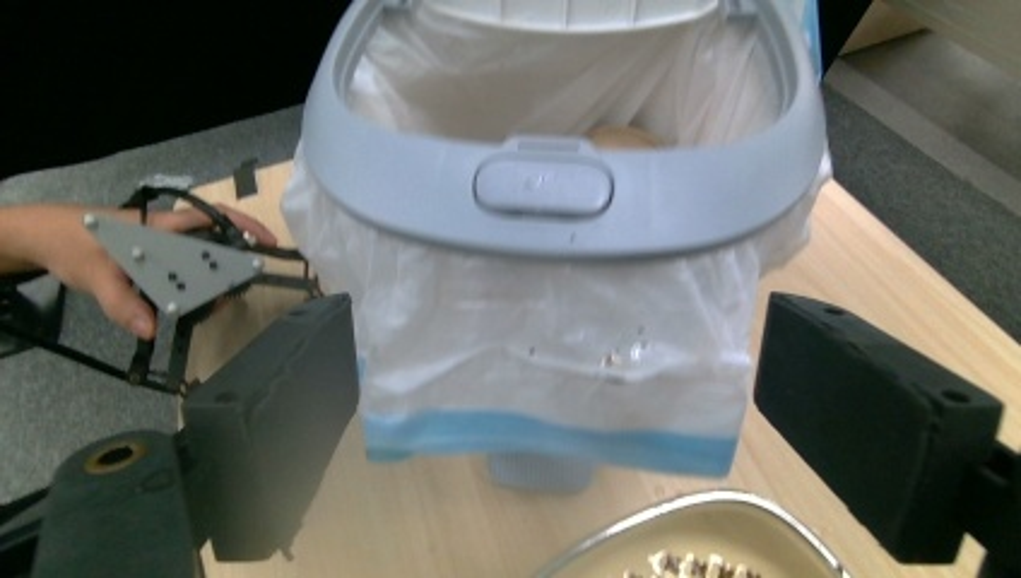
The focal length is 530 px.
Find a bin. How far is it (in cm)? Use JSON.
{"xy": [559, 191], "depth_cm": 15.4}
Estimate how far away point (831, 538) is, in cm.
32.2
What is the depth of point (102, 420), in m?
1.08
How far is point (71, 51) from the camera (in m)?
1.12
